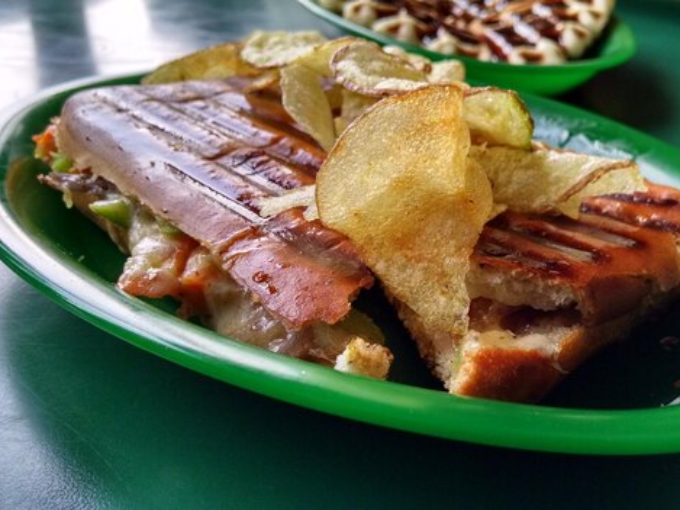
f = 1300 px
What's the potato chip located at <409, 199>'s width, in cm? 4.7 cm
Length of the potato chip located at <409, 199> (longest side), in cm? 6.6 cm
Where along the depth axis is the crispy potato chip stack located at <411, 158>, counting from the camera, in cm? 36.7 cm
